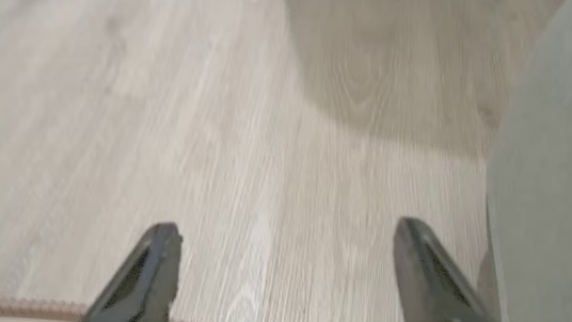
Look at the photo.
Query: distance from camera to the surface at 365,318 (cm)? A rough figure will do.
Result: 48 centimeters
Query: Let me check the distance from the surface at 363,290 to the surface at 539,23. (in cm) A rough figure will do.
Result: 54 centimeters
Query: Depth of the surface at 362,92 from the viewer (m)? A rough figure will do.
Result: 0.69 meters
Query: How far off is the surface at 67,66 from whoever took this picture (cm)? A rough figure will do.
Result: 73 centimeters
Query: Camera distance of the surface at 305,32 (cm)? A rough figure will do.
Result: 78 centimeters
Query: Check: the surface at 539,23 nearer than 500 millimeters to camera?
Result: No
